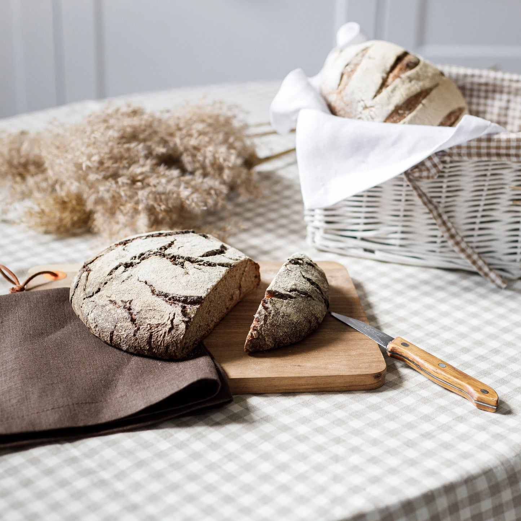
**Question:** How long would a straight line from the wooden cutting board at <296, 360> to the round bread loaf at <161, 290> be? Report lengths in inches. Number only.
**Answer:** 5.3

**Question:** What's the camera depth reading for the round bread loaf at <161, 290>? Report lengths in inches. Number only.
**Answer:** 30.0

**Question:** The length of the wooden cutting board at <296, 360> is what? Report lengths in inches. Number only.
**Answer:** 12.6

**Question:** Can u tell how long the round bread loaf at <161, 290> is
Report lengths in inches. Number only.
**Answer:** 6.7

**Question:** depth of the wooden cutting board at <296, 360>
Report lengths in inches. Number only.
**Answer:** 29.4

